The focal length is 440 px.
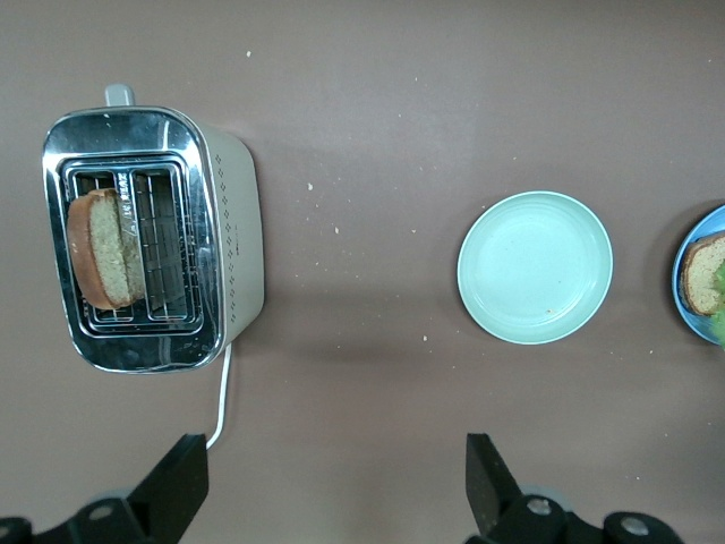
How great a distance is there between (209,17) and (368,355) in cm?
47.5

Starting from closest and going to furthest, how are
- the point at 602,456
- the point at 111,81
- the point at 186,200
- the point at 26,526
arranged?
the point at 26,526 → the point at 186,200 → the point at 111,81 → the point at 602,456

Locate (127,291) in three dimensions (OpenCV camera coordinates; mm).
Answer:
(-218, 14, 398)

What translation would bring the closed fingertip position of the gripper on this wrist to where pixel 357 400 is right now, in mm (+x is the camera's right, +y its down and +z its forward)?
(-2, 112, 455)

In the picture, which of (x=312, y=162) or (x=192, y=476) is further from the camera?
(x=312, y=162)

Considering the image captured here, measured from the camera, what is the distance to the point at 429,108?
1.805ft

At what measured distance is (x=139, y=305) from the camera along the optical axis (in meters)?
0.41

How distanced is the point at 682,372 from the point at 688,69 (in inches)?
15.63

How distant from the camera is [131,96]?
43.5cm

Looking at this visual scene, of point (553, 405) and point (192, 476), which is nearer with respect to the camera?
point (192, 476)

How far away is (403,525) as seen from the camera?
65.3cm

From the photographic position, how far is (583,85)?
1.781 feet

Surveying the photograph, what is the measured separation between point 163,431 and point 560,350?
1.886 ft

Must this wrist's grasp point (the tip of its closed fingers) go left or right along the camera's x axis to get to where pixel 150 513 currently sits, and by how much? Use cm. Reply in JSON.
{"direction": "left", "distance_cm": 4.6}

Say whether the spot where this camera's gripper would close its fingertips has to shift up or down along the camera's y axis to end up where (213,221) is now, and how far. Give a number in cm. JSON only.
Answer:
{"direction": "up", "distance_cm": 11.3}

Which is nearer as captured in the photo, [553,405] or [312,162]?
[312,162]

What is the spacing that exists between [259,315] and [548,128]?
0.45m

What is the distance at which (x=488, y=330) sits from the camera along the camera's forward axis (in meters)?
0.58

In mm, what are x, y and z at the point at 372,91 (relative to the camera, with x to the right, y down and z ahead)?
(7, -232, 547)

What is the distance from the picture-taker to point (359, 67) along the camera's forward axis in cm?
54.3

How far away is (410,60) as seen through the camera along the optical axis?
1.773 feet

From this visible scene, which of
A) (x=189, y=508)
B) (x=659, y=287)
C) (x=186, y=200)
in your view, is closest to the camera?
(x=189, y=508)

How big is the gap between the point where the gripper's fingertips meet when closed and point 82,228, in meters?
0.31

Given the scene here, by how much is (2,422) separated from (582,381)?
834 mm

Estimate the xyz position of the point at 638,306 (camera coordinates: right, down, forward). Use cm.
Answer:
(36.9, 4.0, 59.1)

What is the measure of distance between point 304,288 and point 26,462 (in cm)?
49.6

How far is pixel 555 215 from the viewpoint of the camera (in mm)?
562
